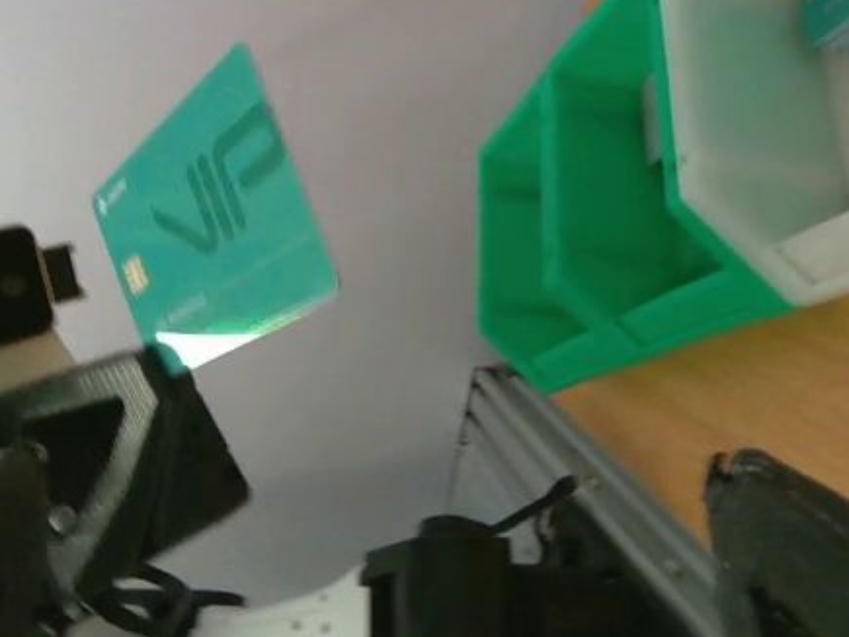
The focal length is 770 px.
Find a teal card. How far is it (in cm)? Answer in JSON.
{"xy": [221, 258], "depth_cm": 16.8}
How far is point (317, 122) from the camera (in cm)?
67.5
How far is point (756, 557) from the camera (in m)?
0.082
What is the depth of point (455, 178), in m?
0.704
